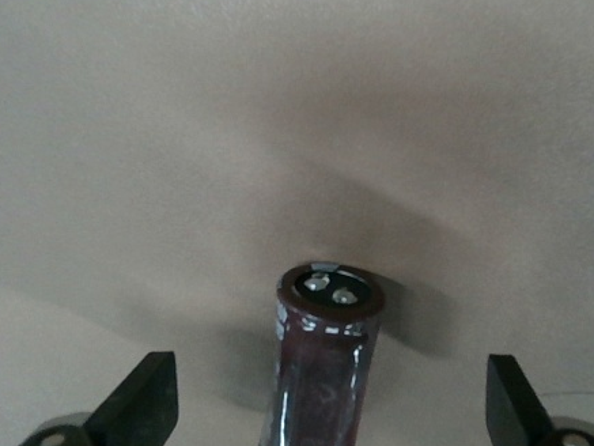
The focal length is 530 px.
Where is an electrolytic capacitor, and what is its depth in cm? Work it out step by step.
Pixel: (330, 303)
Edges: (275, 376), (364, 387)
Apparent span = sqrt((364 - 275)^2 + (387 - 376)^2) = 90 px
Actual span: about 2.5 cm
Distance = focal length * actual span / apparent span = 530 * 2.5 / 90 = 14.7 cm
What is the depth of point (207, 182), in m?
0.154
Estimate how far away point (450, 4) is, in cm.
13.6
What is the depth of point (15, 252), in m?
0.165
